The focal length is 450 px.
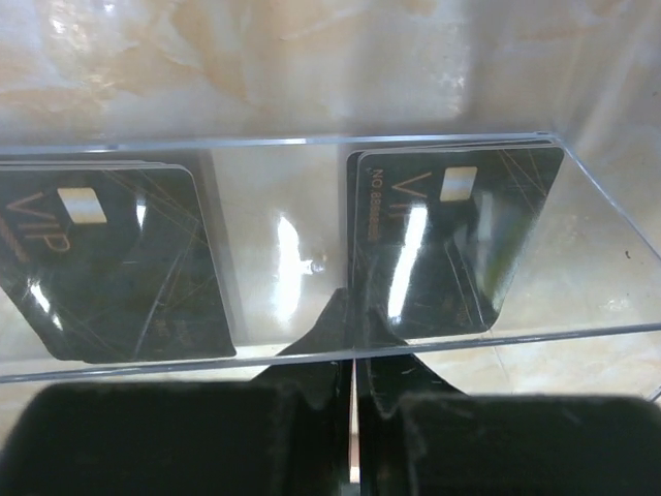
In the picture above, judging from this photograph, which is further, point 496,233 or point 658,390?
point 658,390

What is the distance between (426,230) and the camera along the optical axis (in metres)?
0.134

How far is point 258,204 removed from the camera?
0.410ft

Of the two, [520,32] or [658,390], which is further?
[658,390]

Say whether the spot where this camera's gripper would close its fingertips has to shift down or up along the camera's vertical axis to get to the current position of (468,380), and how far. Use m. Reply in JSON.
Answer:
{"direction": "down", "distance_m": 0.044}

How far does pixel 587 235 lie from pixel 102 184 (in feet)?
0.480

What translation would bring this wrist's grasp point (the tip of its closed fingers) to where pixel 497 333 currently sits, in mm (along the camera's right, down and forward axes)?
(61, 16, 31)

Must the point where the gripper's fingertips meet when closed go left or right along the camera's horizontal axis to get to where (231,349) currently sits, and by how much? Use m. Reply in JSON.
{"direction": "left", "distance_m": 0.045}

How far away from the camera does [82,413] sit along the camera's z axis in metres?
0.033

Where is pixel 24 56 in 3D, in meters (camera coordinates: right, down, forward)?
(-0.063, -0.039, 0.094)

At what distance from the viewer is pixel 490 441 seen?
3.0 cm

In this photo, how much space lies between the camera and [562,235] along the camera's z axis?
0.142 metres

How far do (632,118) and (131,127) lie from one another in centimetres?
12.7

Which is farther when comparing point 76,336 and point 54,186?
point 76,336

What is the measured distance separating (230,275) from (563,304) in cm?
12.6

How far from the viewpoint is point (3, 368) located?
17.2 centimetres

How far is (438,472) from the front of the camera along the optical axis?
29 millimetres

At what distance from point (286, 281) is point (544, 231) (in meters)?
0.085

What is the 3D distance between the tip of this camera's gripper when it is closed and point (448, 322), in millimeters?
41

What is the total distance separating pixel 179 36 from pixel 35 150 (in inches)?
1.85

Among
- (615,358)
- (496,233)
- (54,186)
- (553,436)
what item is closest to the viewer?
(553,436)

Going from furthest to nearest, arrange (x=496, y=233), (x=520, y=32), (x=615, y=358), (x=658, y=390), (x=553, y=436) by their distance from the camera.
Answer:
(x=658, y=390), (x=615, y=358), (x=496, y=233), (x=520, y=32), (x=553, y=436)

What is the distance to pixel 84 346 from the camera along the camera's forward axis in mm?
161

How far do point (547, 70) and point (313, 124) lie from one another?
0.057m

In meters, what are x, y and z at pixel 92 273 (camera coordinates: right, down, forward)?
(-0.072, 0.008, 0.138)

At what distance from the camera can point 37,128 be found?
106 millimetres

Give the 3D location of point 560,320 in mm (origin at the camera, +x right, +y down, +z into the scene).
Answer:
(95, 30, 178)
